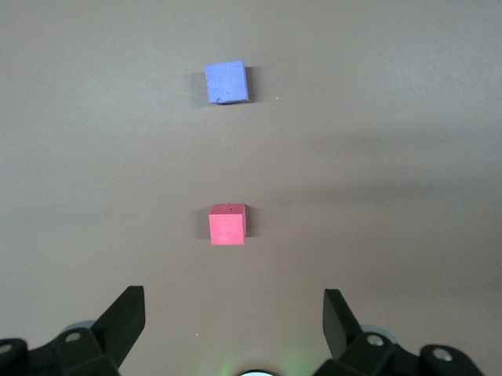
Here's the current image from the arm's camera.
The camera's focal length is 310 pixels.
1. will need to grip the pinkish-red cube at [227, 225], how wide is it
6.5 cm.
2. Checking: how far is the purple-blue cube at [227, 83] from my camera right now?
48.1 cm.
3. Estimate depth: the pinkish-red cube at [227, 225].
54.6 cm.
